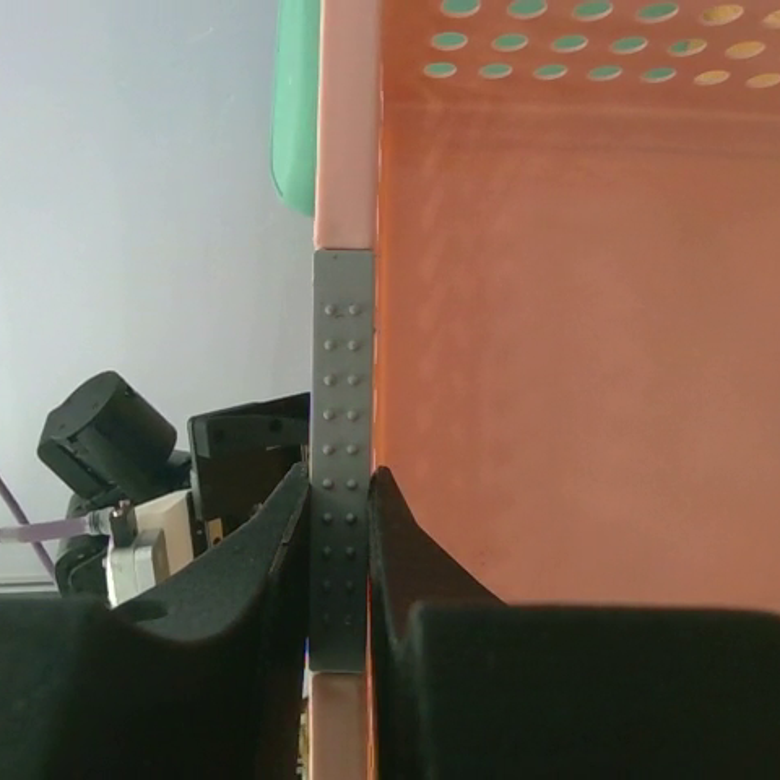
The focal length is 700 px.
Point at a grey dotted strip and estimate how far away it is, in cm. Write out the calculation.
Position in the image: (342, 272)
Endpoints: (310, 460), (368, 461)
Apparent span = sqrt((368 - 310)**2 + (461 - 460)**2) = 58 px
Actual span ~ 1.0 cm
Distance = focal length * actual span / apparent span = 700 * 1.0 / 58 = 12.1 cm
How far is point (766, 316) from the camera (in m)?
0.212
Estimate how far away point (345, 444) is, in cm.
11.9
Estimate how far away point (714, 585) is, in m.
0.215
